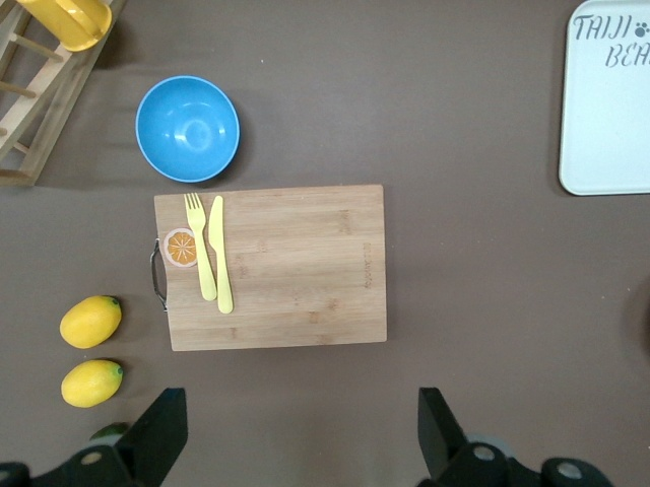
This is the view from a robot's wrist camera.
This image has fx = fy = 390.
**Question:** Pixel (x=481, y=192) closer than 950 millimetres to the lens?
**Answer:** yes

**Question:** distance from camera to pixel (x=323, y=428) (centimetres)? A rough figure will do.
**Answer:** 63 centimetres or so.

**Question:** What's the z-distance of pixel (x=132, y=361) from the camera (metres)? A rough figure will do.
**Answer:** 0.61 metres.

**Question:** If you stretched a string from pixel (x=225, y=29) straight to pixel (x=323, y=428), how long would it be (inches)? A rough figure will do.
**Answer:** Looks like 24 inches.

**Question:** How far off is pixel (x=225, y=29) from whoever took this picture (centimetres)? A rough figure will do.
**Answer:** 54 centimetres.

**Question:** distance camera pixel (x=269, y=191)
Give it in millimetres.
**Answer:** Close to 563 millimetres.

